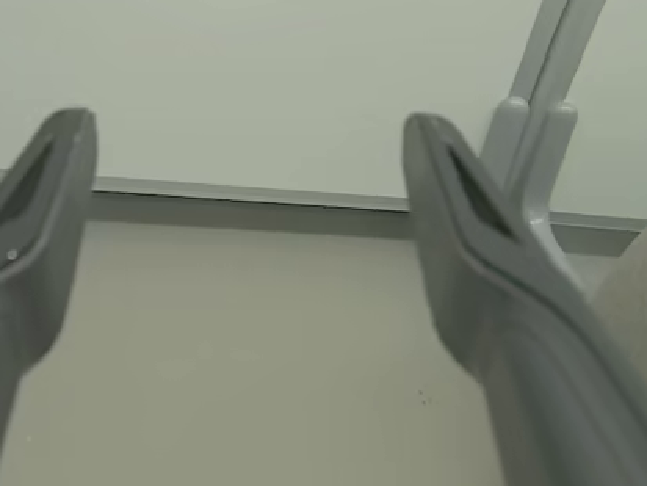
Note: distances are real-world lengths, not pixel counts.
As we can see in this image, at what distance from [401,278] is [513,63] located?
294 millimetres

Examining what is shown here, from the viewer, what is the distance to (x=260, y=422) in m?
0.78

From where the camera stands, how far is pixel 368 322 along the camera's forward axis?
36.50 inches

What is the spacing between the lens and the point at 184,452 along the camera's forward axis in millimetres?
733

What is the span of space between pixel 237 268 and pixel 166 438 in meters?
0.25

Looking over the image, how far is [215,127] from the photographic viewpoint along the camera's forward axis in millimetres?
881

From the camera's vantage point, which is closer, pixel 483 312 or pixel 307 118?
pixel 483 312

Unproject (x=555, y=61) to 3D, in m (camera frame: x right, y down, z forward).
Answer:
(0.274, -0.214, 0.924)

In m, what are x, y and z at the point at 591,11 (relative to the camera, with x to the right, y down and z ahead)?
(0.308, -0.265, 0.891)

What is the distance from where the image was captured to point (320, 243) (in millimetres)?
1020

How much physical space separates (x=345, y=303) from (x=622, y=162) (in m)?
0.41

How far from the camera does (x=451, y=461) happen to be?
801 mm

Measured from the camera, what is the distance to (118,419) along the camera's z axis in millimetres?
743

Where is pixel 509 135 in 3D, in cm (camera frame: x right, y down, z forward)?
(22.6, -13.2, 96.2)

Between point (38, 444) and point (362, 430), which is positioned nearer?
point (38, 444)

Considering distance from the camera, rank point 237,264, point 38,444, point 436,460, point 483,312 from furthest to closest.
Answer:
point 237,264 → point 436,460 → point 38,444 → point 483,312

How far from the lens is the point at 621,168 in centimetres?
104.7

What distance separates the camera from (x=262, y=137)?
35.59 inches

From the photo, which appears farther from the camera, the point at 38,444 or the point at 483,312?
the point at 38,444

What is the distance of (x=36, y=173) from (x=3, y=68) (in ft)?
2.52

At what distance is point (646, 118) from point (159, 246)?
0.63 metres

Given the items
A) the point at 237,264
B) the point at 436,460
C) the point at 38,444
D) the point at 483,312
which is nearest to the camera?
the point at 483,312

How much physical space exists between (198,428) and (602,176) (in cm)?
61.8
